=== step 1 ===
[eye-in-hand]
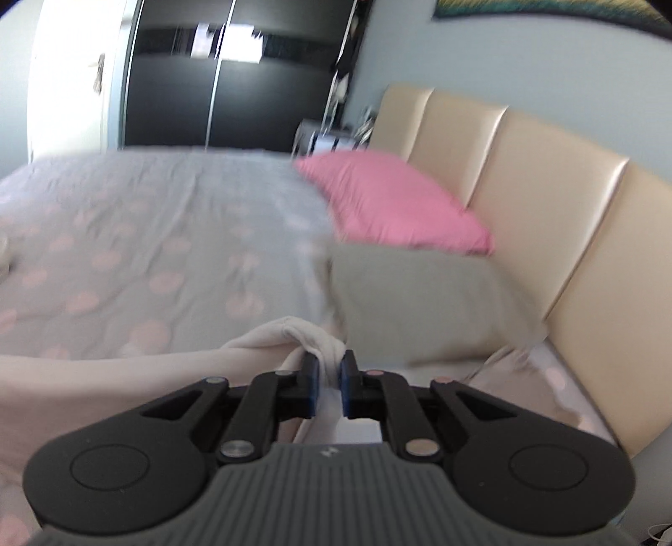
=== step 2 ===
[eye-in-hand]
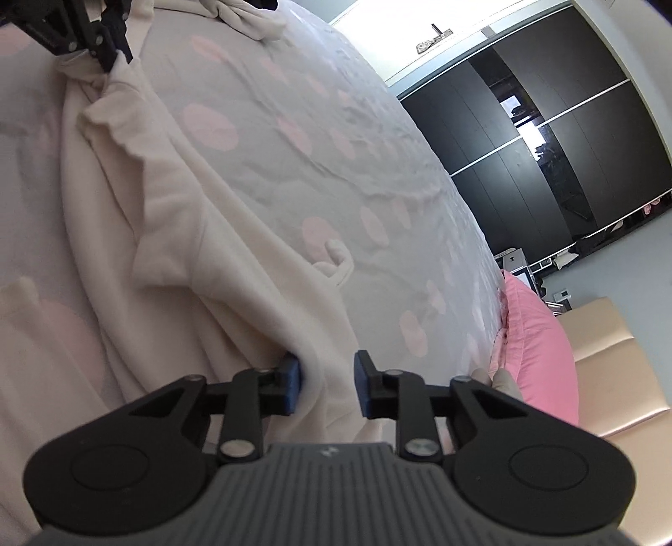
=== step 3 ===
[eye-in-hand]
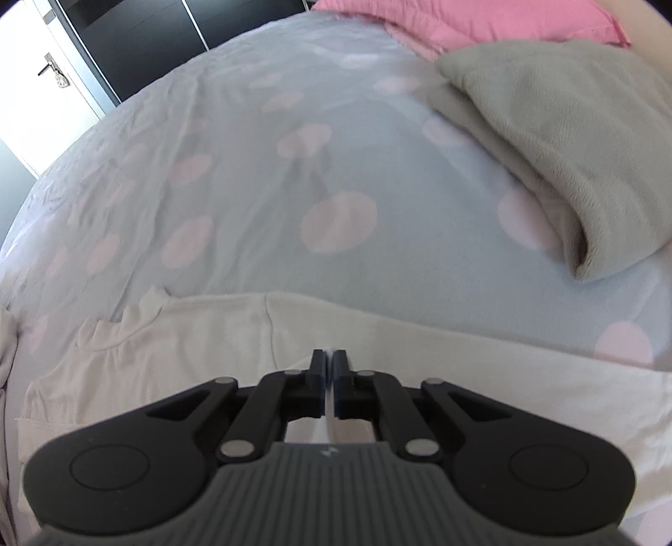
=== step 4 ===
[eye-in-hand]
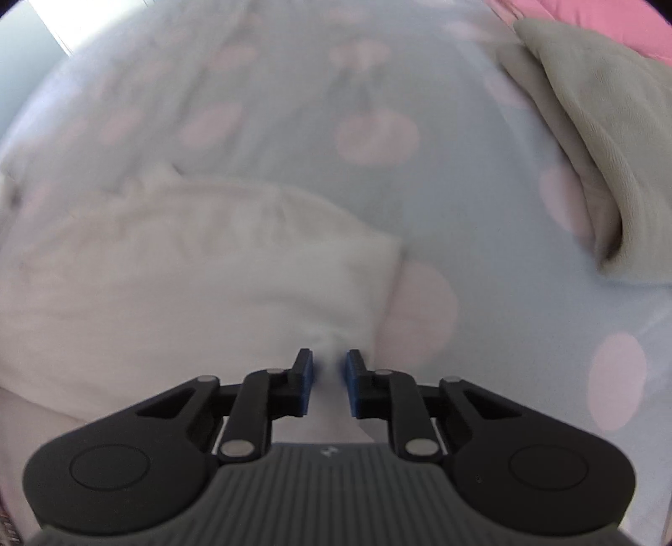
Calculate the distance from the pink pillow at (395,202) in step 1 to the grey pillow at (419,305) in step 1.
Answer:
40.5 centimeters
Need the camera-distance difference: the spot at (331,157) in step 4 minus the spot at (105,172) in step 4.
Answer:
-5.3 centimeters
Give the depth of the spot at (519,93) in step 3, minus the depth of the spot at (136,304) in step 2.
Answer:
8.9 centimeters
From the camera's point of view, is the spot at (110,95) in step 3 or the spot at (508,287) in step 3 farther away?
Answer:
The spot at (110,95) in step 3
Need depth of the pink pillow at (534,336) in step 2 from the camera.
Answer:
79.0 centimeters
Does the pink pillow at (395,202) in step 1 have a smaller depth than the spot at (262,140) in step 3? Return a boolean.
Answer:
False
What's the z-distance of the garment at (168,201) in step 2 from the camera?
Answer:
14.2 centimeters
